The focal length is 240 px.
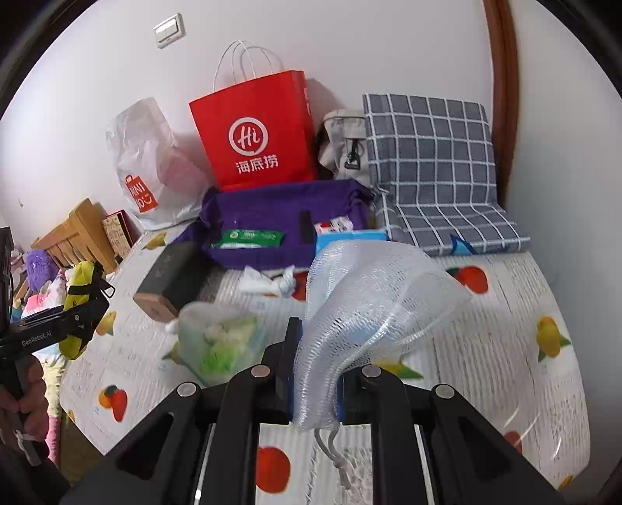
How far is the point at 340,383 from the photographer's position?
0.08 m

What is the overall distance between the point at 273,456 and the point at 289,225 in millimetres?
368

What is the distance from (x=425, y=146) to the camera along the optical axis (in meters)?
0.36

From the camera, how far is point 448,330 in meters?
0.25

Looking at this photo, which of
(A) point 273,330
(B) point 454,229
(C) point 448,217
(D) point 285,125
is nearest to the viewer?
(A) point 273,330

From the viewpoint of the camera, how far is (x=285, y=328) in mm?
288

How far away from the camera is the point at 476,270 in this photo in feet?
0.97

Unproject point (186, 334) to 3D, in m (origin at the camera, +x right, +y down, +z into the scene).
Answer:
(-0.144, 0.078, 0.230)

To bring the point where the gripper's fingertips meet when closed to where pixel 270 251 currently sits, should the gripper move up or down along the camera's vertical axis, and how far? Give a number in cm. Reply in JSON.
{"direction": "up", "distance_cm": 5.5}

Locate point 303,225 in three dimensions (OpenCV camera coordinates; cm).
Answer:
(-2.2, -6.8, 42.6)

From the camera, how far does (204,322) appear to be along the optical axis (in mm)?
226

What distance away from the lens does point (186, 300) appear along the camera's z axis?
0.32 m

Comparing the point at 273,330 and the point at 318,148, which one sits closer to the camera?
the point at 273,330

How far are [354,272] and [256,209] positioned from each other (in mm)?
443

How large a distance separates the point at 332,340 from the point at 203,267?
1.127ft

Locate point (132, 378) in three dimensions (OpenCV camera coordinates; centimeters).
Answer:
(-27.2, 16.9, 24.8)

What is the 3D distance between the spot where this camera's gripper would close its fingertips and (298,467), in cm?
16.3

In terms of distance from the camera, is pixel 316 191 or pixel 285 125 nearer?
pixel 285 125

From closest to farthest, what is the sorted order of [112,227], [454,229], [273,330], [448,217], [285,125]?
[273,330] → [454,229] → [448,217] → [285,125] → [112,227]

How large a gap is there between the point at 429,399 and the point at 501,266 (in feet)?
1.12

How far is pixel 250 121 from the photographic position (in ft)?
1.32

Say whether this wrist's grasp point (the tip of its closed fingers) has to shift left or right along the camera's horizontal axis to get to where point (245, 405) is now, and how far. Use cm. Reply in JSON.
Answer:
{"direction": "left", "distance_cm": 2.1}

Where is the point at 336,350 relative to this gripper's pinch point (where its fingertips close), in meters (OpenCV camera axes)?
(0.006, -0.007, -0.051)

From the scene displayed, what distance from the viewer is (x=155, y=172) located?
398 millimetres

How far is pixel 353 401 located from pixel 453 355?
8.53 inches

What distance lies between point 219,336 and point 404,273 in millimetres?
190
